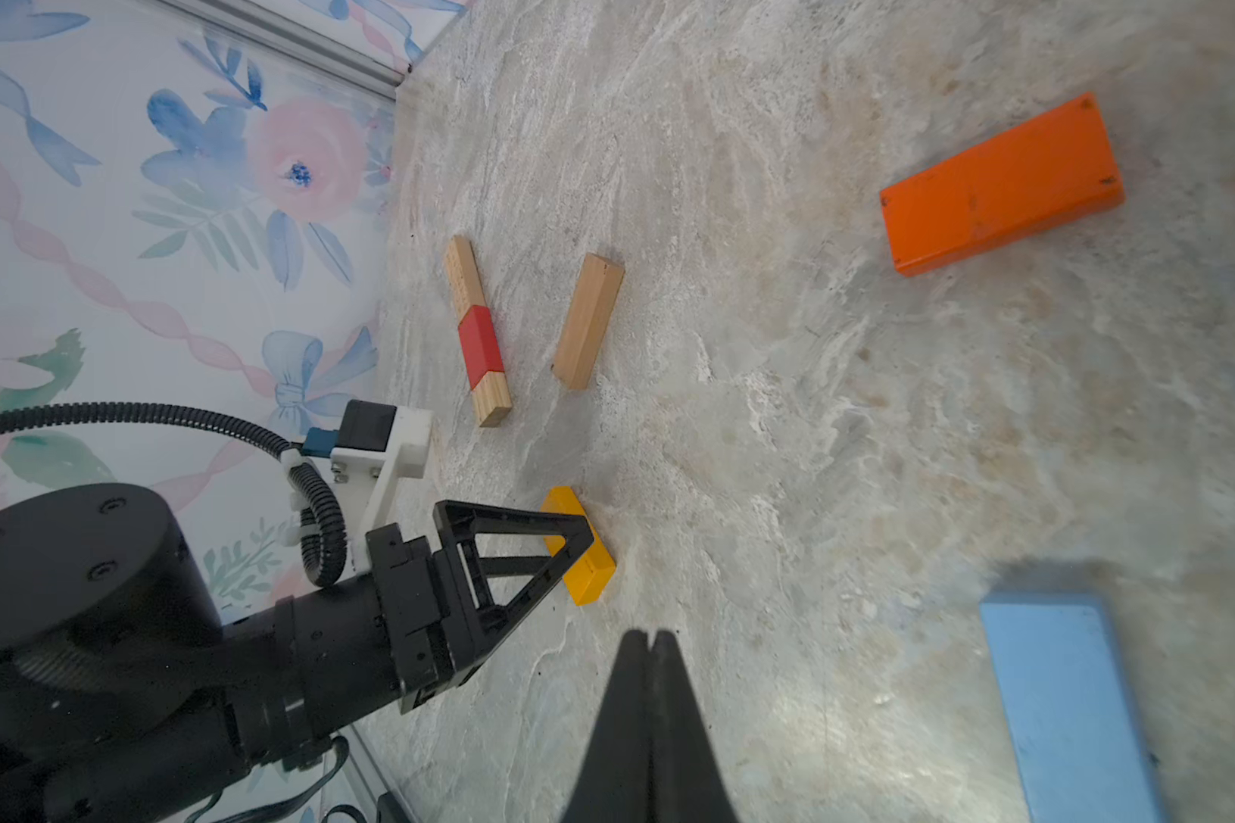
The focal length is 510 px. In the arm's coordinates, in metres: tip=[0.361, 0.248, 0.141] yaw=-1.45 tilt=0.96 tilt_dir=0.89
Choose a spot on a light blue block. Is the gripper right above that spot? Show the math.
Light blue block: pixel (1070, 701)
Where the gripper would land: (910, 565)
Gap right in the image ≈ 0.044 m
Gap up in the image ≈ -0.027 m
Image right, in the arm's axes = (cos(yaw), sin(yaw)) = (cos(-1.45), sin(-1.45)) = (0.121, -0.993)
Image up, in the arm's axes = (-sin(yaw), cos(yaw)) = (0.993, 0.121)
Move = gap right · image right + gap up · image up = 0.044 · (0.121, -0.993) + (-0.027) · (0.993, 0.121) = (-0.021, -0.047) m
Goal = tip + move = (0.361, 0.248) + (-0.021, -0.047) = (0.340, 0.201) m
Distance to move = √((-0.021)² + (-0.047)²) = 0.051 m
Lined up (within 0.02 m)? 0.051 ≥ 0.02, so no
